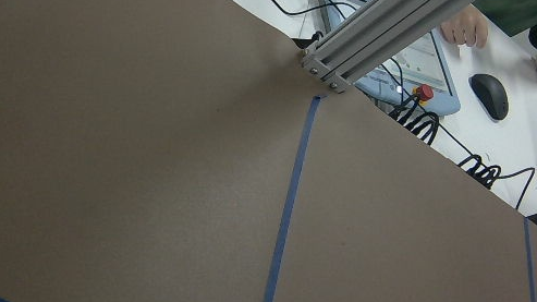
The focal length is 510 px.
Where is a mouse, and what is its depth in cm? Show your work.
Pixel: (487, 86)
Edges: (478, 74), (506, 115)
Apparent size = √((506 − 478)² + (115 − 74)²) = 50 px
Real size ≈ 10.2 cm
Distance from the camera = focal length × real size ÷ apparent size = 510 × 10.2 ÷ 50 = 104.0 cm
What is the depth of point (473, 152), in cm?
96.0
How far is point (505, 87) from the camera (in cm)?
117.4
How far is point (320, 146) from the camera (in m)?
0.575
